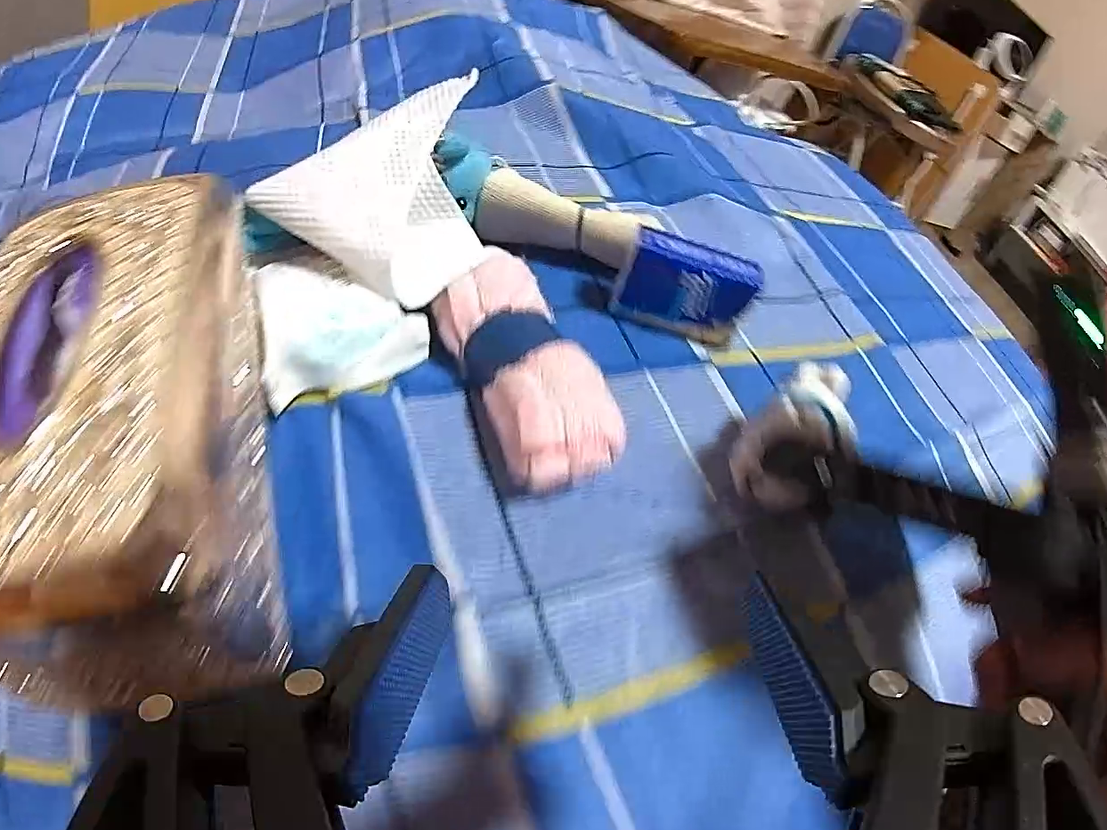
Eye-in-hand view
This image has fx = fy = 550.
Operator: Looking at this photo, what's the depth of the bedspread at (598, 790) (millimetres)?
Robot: Somewhere near 164 millimetres.
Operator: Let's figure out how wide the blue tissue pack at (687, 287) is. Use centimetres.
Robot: About 7.1 centimetres.
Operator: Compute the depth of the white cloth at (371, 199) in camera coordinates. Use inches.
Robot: The depth is 8.6 inches.
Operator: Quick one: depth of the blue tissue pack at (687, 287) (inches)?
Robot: 11.2 inches, roughly.
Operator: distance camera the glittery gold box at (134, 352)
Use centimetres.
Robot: Roughly 10.3 centimetres from the viewpoint.
